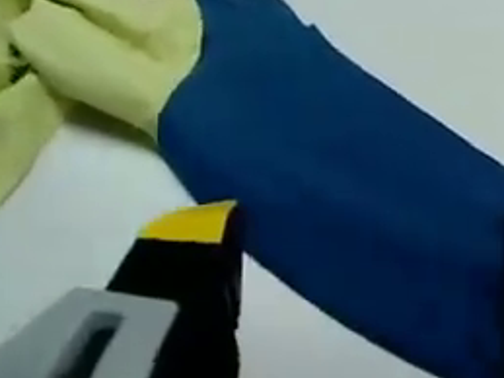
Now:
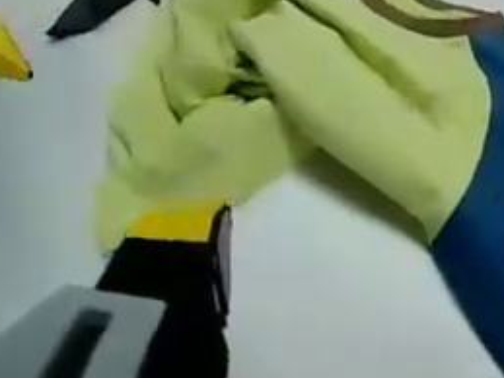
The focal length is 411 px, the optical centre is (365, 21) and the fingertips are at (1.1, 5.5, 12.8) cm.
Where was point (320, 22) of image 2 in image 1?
[61, 5]
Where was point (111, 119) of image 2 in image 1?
out of view
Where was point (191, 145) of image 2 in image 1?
out of view
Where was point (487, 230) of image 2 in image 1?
[194, 123]
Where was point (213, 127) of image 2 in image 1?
out of view
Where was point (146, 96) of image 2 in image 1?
out of view
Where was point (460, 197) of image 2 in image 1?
[164, 103]
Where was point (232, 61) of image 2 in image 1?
[7, 54]
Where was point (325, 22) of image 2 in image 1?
[65, 3]
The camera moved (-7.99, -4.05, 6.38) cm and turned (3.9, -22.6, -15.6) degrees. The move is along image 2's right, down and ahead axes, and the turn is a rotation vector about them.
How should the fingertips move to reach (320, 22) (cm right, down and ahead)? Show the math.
In image 1: (61, 5)
Lens distortion: too large to triangulate
Depth: about 25.3 cm
Right of the camera = (x - centre x) * depth / focal length = (320 - 365) * 25.3 / 411 = -2.8 cm
Down from the camera = (y - centre y) * depth / focal length = (22 - 21) * 25.3 / 411 = 0.1 cm
Offset = (right, down, depth) - fingertips = (-2.8, 0.1, 25.3) - (1.1, 5.5, 12.8) = (-3.9, -5.4, 12.5) cm
Is that point where the fingertips would close? no
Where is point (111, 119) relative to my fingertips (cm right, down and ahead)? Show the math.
In image 1: out of view, so can't triangulate
Depth: about 23.3 cm
Right of the camera: about -17.1 cm
Down from the camera: about 6.6 cm
Offset = (right, down, depth) - fingertips = (-17.1, 6.6, 23.3) - (1.1, 5.5, 12.8) = (-18.2, 1.1, 10.5) cm
Is that point where the fingertips would close? no
